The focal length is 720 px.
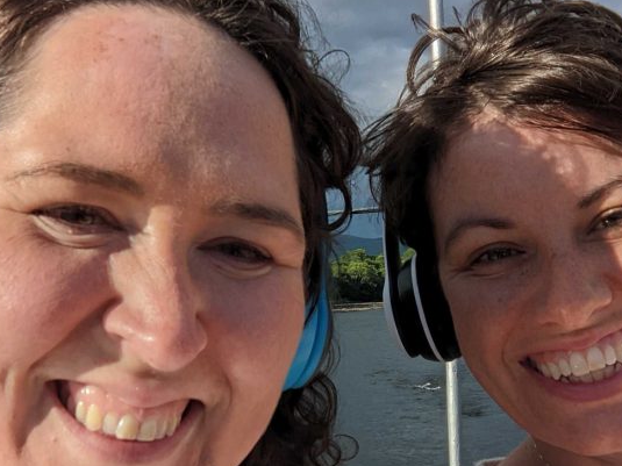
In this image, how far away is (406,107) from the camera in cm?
158

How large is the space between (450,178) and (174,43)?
59 centimetres

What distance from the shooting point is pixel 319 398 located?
1.57m

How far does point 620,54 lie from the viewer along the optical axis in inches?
55.4

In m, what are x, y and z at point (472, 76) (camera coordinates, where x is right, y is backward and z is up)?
(0.32, -1.45, 0.31)

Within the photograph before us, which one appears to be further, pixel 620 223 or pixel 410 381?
pixel 410 381

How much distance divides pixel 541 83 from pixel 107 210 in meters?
0.83

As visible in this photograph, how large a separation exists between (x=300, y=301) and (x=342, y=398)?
29.0 inches

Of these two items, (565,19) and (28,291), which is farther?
(565,19)

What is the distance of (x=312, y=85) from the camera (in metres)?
1.29

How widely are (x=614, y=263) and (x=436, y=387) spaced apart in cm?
472

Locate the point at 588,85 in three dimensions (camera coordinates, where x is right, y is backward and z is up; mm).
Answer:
(513, -1324, 270)

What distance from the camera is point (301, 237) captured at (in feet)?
3.57

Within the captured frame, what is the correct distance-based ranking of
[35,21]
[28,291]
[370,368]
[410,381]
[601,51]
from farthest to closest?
[410,381], [370,368], [601,51], [35,21], [28,291]

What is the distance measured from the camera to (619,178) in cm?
126

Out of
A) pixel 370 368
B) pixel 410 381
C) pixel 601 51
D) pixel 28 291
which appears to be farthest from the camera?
pixel 410 381

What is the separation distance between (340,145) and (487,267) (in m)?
0.37

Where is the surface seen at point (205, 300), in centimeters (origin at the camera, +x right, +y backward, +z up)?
(-14, -94, -9)

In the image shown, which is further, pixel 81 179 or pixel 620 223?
pixel 620 223

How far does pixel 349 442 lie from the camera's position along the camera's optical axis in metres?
1.80

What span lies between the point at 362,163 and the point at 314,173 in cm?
30

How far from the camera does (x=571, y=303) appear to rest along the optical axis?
121 centimetres

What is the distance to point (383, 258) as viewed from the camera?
163 cm
